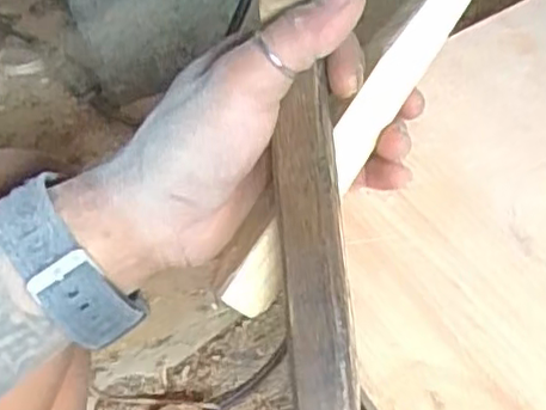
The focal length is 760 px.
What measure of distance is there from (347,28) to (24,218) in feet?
0.450

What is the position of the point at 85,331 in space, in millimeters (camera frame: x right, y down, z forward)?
(-71, 48, 292)

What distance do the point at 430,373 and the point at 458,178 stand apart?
9.2 centimetres

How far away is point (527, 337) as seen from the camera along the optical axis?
0.284m

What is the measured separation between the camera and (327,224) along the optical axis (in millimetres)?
262

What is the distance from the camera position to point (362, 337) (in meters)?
0.286

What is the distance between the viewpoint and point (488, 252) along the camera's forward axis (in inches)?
12.01

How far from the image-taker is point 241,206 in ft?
0.969

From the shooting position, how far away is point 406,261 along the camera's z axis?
30.7cm

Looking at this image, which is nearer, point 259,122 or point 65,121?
point 259,122

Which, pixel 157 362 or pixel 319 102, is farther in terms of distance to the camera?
pixel 157 362

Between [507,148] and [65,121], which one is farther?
[65,121]

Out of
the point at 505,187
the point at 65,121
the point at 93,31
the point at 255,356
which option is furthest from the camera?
the point at 65,121

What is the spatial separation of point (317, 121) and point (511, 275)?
0.101 m

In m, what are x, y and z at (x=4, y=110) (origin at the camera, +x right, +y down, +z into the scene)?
(-0.332, -0.117, 0.957)

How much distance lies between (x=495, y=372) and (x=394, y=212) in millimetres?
79

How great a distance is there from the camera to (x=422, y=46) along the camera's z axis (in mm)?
301

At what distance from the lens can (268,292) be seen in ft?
0.954

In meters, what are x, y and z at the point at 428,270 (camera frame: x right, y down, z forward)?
(0.062, 0.026, 0.303)

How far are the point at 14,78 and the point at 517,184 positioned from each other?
0.775m

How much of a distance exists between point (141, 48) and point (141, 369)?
1.200 feet

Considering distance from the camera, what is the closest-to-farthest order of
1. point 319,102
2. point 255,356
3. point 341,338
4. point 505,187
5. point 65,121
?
point 341,338 < point 319,102 < point 505,187 < point 255,356 < point 65,121

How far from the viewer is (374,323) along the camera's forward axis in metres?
0.291
